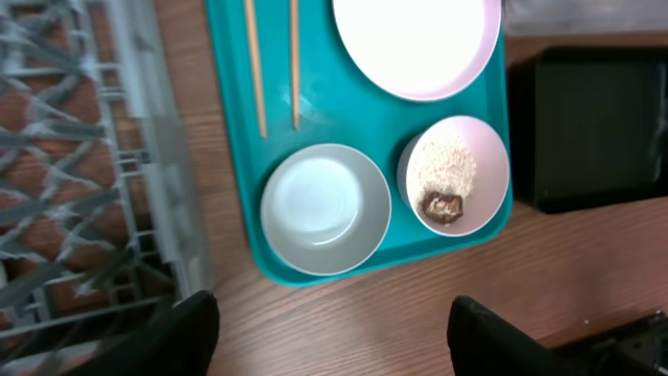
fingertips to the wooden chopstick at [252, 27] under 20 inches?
Yep

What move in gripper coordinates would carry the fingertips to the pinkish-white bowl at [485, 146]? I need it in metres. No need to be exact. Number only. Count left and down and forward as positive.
(-0.16, 0.05, 0.28)

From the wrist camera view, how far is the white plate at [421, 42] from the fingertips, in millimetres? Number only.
333

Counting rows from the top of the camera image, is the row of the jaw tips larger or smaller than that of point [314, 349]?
Smaller

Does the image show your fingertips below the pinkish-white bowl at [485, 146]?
Yep

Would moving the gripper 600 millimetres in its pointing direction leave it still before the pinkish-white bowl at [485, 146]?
Nope

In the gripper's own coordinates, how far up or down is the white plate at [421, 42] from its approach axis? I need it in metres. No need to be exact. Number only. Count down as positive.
-0.05

